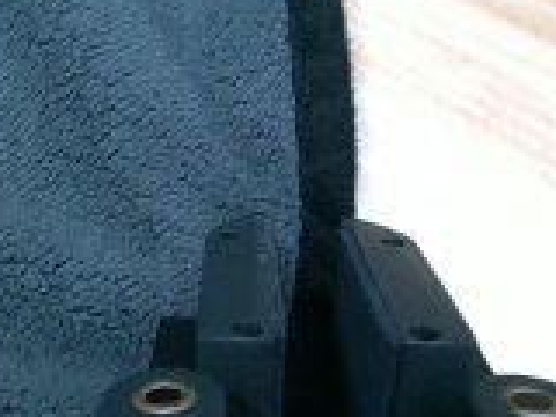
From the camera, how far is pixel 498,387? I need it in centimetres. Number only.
7
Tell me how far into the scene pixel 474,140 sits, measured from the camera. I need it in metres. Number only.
0.13
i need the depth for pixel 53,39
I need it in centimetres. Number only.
12
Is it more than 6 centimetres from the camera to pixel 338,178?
yep
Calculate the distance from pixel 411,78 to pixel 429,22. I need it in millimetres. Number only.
14
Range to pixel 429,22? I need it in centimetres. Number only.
15
